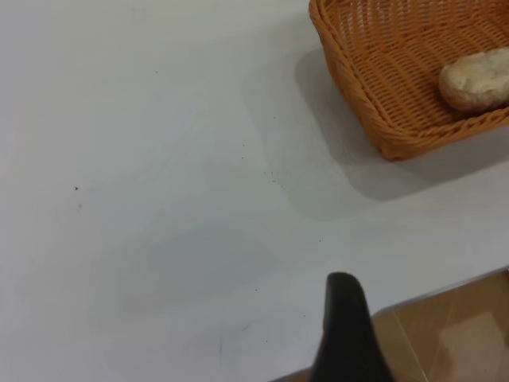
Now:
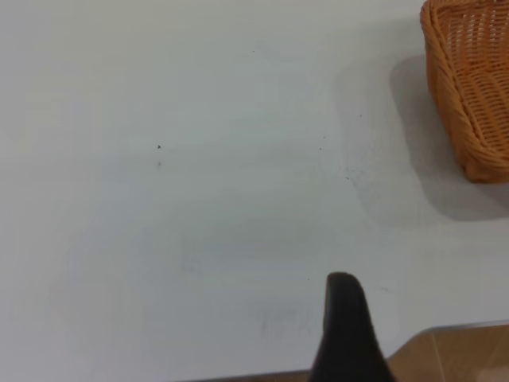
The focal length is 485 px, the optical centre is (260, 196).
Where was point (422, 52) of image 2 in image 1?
[319, 46]
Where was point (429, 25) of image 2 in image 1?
[320, 20]
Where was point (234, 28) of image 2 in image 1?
[131, 51]
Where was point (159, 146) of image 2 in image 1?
[76, 188]
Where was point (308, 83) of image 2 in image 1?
[217, 94]
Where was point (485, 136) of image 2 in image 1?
[392, 116]
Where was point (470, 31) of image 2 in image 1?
[359, 18]
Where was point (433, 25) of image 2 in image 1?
[323, 19]
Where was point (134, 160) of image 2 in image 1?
[51, 207]
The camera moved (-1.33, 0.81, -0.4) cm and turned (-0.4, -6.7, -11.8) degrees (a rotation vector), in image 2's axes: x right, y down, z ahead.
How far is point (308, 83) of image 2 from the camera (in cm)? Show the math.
Match in image 1: (217, 94)
Lens distortion: small
With the camera's turn undone = (217, 94) rotated by (0.4, 6.7, 11.8) degrees = (296, 90)
Disparity in x = 296 - 308 = -12 px
Pixels from centre = 296 - 260 = 36 px
Depth = (focal length · move right - pixels from centre · move ahead) / disparity = (485 · (-1.33) - 36 · (-0.4)) / (-12) = (-645.05 - (-14.4)) / (-12) = -630.65 / (-12) = 52.6 cm
